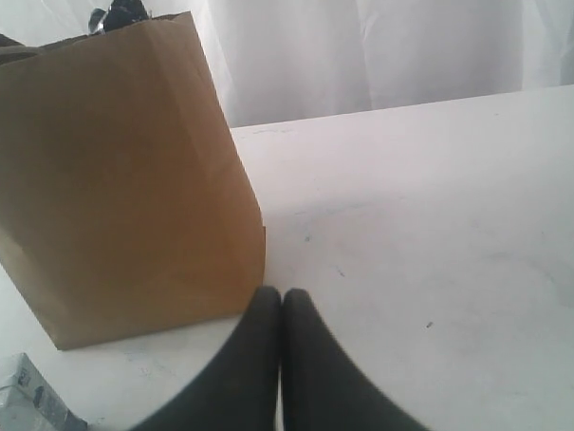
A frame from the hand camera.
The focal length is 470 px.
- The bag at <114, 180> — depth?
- 0.353 m
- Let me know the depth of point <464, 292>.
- 0.430 m
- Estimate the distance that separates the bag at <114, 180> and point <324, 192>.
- 0.306 m
